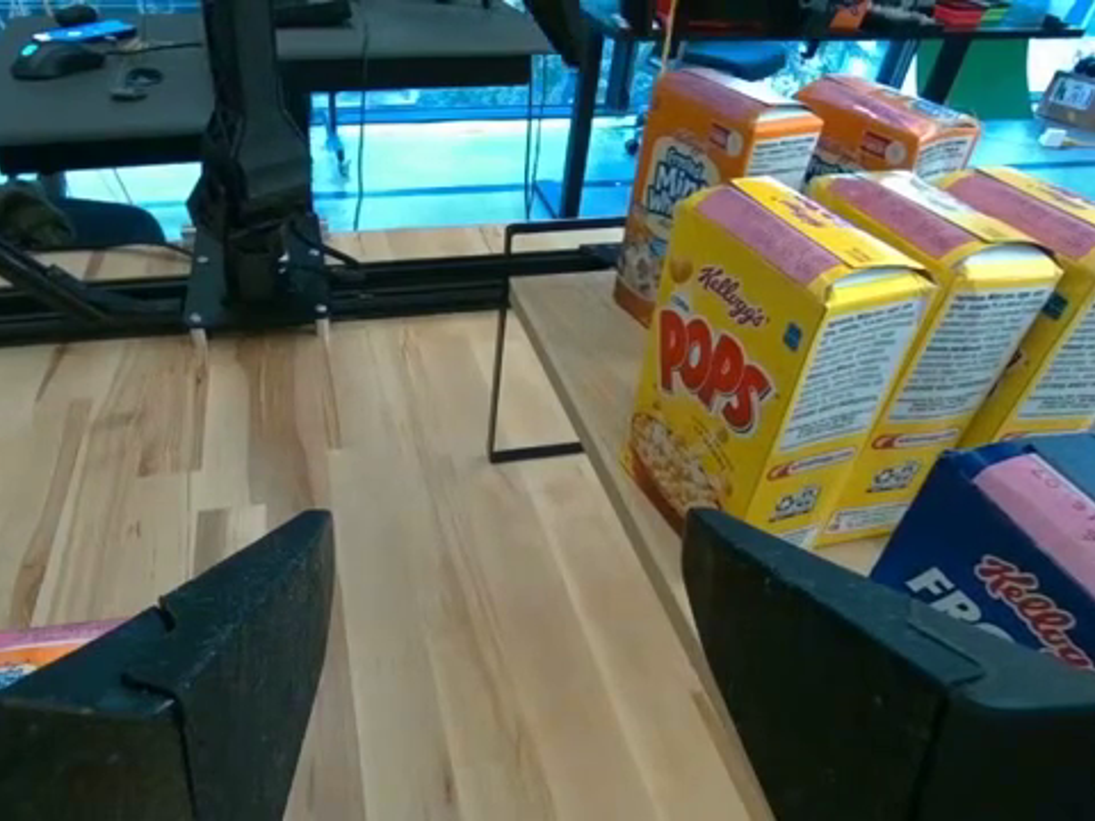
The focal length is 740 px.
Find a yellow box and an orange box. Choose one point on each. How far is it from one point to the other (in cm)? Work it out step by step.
Yellow box: pixel (790, 297), depth: about 21.0 cm
Orange box: pixel (886, 128), depth: about 32.2 cm
Difference across the image: about 13.1 cm
Depth difference = 32.2 - 21.0 = 11.2 cm
Total distance = sqrt(difference across the image^2 + depth difference^2) = sqrt(13.1^2 + 11.2^2) = 17.2 cm
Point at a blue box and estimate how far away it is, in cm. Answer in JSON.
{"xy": [1023, 548], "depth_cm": 13.4}
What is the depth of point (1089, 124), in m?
3.386
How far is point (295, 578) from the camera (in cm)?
8.6
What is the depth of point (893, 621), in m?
0.069
